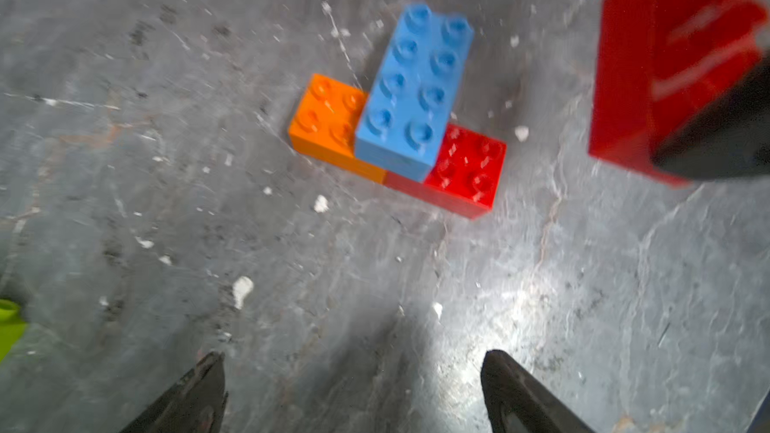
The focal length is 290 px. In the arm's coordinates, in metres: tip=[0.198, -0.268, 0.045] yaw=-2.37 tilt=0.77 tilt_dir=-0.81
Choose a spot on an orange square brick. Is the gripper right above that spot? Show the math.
Orange square brick: at (322, 127)
Spot straight below the gripper: (354, 356)
Offset right in the image ≈ -0.014 m
Offset up in the image ≈ 0.093 m
Image right, in the arm's axes = (cos(yaw), sin(yaw)) = (cos(-2.37), sin(-2.37)) = (-0.717, -0.697)
Image up, in the arm's axes = (-sin(yaw), cos(yaw)) = (0.697, -0.717)
Move = offset right × image right + offset up × image up = -0.014 × (-0.717, -0.697) + 0.093 × (0.697, -0.717) = (0.075, -0.057) m
New position = tip + move = (0.198, -0.268) + (0.075, -0.057) = (0.273, -0.325) m
Length of the move = √(0.075² + (-0.057)²) = 0.094 m
Lined up (within 0.02 m)? 0.094 ≥ 0.02, so no
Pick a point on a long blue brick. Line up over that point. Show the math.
Long blue brick: at (400, 130)
Spot straight below the gripper: (354, 356)
Offset right in the image ≈ 0.019 m
Offset up in the image ≈ 0.081 m
Image right, in the arm's axes = (cos(yaw), sin(yaw)) = (cos(-2.37), sin(-2.37)) = (-0.717, -0.697)
Image up, in the arm's axes = (-sin(yaw), cos(yaw)) = (0.697, -0.717)
Move = offset right × image right + offset up × image up = 0.019 × (-0.717, -0.697) + 0.081 × (0.697, -0.717) = (0.043, -0.071) m
New position = tip + move = (0.198, -0.268) + (0.043, -0.071) = (0.241, -0.339) m
Length of the move = √(0.043² + (-0.071)²) = 0.083 m
Lined up to begin with (within 0.02 m)? 0.083 ≥ 0.02, so no
